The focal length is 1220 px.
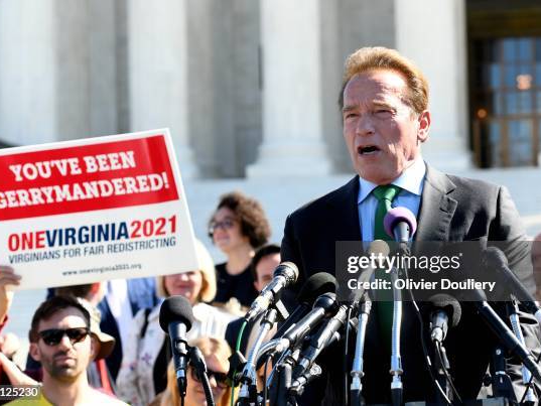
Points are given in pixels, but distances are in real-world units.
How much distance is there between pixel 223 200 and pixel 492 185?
680cm

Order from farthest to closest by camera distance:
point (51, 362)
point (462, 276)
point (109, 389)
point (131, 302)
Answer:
1. point (131, 302)
2. point (109, 389)
3. point (51, 362)
4. point (462, 276)

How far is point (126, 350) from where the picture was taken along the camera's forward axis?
33.7 ft

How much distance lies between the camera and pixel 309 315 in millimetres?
4690

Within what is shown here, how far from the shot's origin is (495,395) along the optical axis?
180 inches

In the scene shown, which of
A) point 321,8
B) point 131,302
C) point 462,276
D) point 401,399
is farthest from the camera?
point 321,8

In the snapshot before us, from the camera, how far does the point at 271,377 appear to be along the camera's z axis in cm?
449

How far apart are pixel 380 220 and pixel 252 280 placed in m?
6.56

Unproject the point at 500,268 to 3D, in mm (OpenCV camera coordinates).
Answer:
(905, 258, 4782)

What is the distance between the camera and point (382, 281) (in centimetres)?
509

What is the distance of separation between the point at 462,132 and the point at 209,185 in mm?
7423

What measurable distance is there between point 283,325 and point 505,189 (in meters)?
1.45

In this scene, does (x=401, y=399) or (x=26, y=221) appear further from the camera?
(x=26, y=221)

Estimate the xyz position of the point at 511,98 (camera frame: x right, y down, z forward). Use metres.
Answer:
(8.82, -3.84, 44.46)

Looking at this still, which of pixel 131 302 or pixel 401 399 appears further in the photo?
pixel 131 302

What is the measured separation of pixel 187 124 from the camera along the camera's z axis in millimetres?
35770

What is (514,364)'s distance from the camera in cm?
507

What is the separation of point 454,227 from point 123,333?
5.42 metres

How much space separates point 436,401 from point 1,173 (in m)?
5.16

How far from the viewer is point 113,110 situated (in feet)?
133

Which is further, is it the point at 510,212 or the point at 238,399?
the point at 510,212

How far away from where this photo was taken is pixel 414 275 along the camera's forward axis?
5.31 metres

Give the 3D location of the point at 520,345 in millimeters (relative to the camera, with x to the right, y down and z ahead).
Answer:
(911, 518, 4427)
